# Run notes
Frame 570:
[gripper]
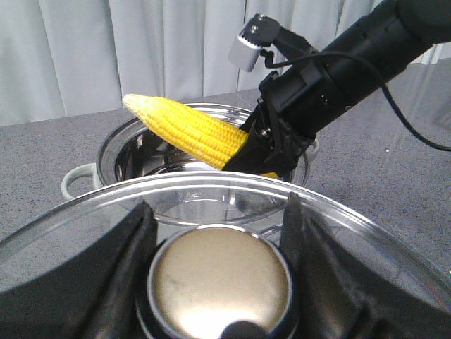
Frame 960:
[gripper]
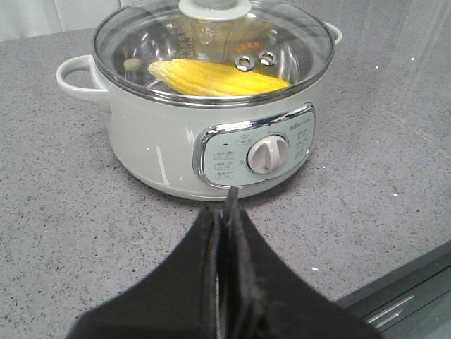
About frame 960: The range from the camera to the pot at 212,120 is 27.9 centimetres.
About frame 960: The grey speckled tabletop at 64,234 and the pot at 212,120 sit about 18.9 centimetres from each other.
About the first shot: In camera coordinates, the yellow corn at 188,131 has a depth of 35.9 centimetres.
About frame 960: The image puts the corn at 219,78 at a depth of 38.2 centimetres.
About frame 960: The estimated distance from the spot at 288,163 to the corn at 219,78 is 12.5 centimetres.
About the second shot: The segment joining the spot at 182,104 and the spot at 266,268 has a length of 21.2 centimetres.
